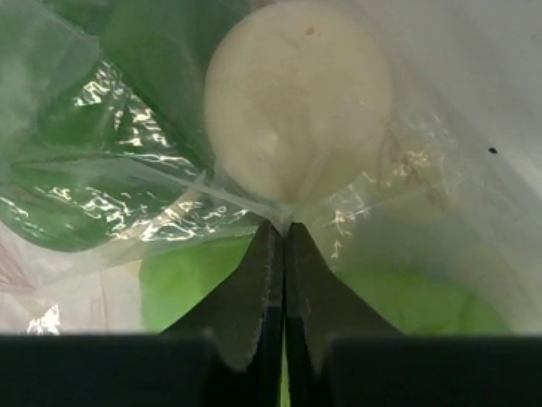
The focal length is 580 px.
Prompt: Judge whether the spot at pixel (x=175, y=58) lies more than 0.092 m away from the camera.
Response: yes

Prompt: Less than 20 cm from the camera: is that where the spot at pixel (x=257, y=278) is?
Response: yes

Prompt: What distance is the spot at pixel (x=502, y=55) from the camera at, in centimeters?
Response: The spot at pixel (x=502, y=55) sits about 14.1 cm away.

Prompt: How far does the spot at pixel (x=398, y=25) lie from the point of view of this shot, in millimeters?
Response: It's 150 mm away.

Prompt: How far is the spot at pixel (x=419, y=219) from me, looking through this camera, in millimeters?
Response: Estimated at 168 mm.

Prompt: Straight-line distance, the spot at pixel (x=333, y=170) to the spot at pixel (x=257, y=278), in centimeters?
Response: 5.5 cm or so.

